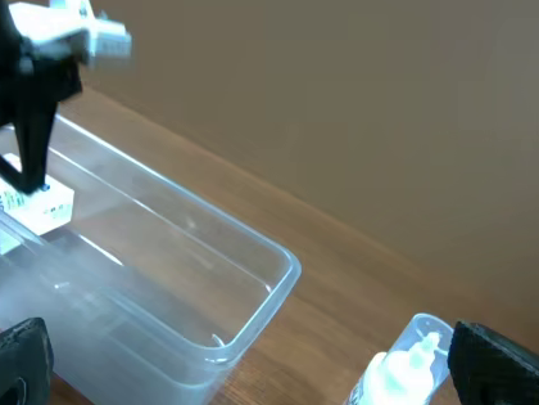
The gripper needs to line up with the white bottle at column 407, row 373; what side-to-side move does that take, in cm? right: 7.7cm
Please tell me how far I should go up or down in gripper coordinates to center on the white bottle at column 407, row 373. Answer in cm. down: 11.0cm
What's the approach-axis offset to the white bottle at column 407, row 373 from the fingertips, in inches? 3.5in
